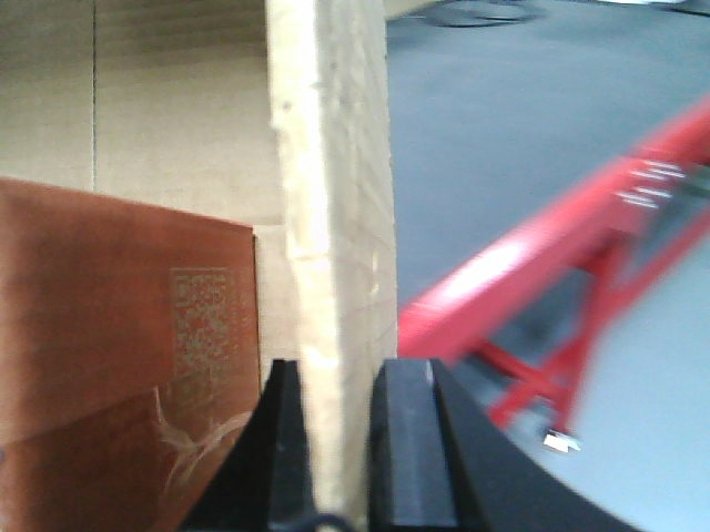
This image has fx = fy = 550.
Q: Which of the two, the spot at pixel column 288, row 204 or the printed code located at column 205, row 321, is further from the camera? Reply in plain English.
A: Seen from the camera, of the spot at pixel column 288, row 204 and the printed code located at column 205, row 321 the further one is the printed code located at column 205, row 321.
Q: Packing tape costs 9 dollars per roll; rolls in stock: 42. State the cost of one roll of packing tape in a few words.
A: 9 dollars per roll
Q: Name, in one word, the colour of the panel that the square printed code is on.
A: Red-brown
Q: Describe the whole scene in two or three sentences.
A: A pale, cream-coloured upright edge runs down the middle of the view, with dark gripper fingers at the bottom on either side of it. To the left are a beige cardboard-like surface and a red-brown panel with a faint square code printed on it. To the right, a blurred red metal frame stands in front of a grey-blue background.
Q: From where this photo was taken, how far away is the spot at pixel column 342, row 67? Reply in plain English.
A: The image puts the spot at pixel column 342, row 67 at a depth of 9.6 centimetres.
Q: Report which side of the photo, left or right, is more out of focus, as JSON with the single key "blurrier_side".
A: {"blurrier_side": "right"}
